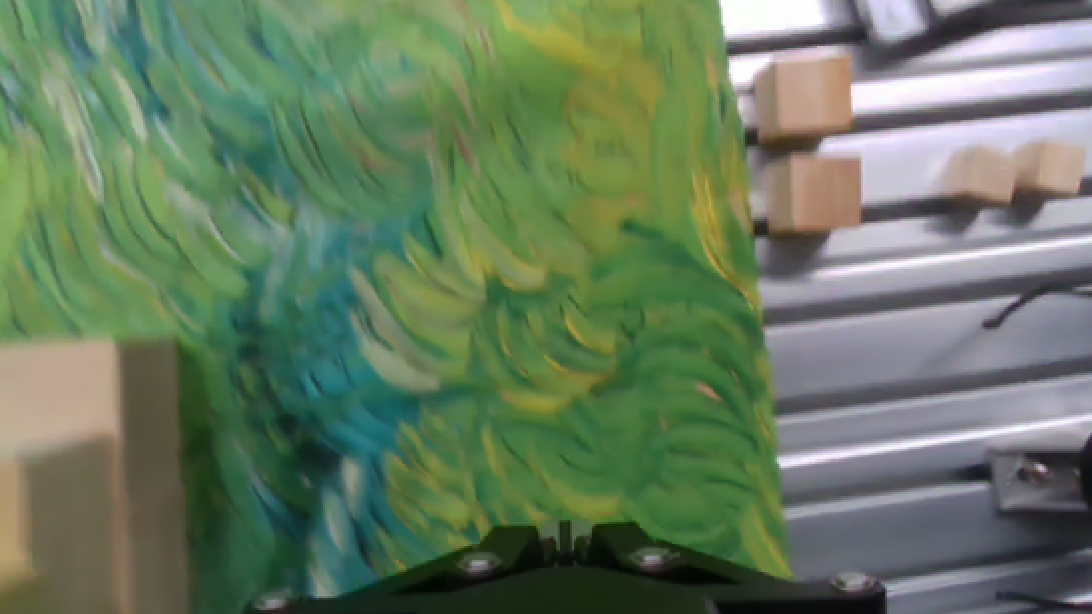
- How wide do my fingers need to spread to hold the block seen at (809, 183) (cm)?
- 3.9 centimetres
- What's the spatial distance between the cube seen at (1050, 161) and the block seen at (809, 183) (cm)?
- 11.1 centimetres
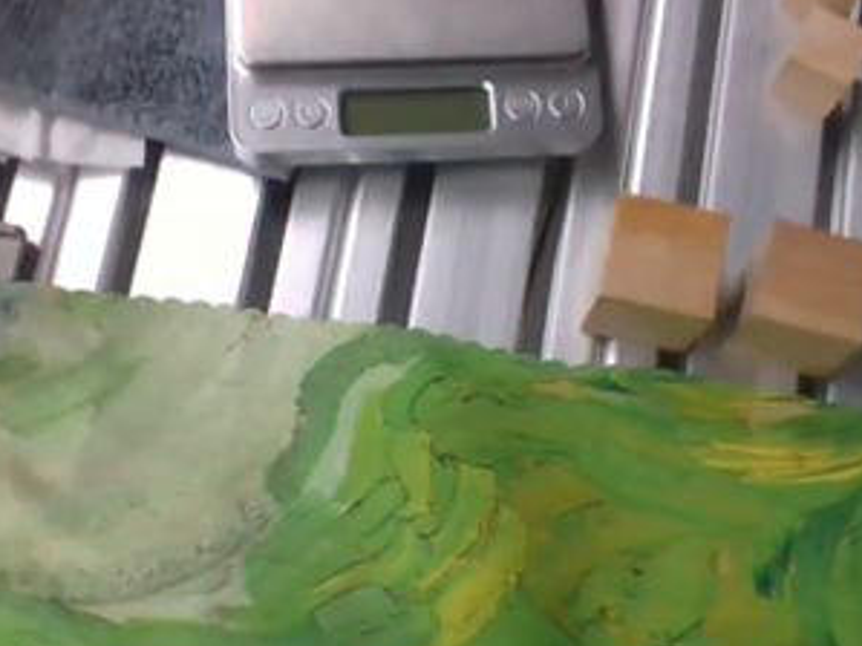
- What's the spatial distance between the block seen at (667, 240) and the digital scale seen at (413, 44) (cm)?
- 9.2 centimetres
